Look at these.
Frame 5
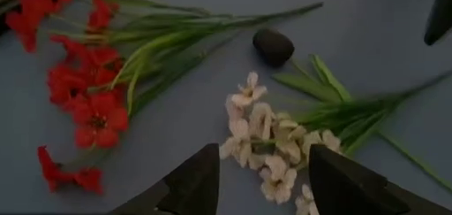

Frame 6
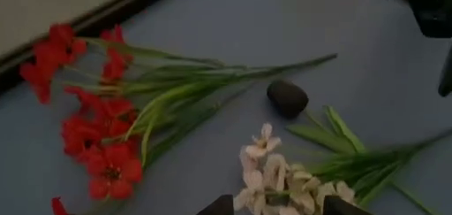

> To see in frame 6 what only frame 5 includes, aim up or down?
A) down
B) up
A
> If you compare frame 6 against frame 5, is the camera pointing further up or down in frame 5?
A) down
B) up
A
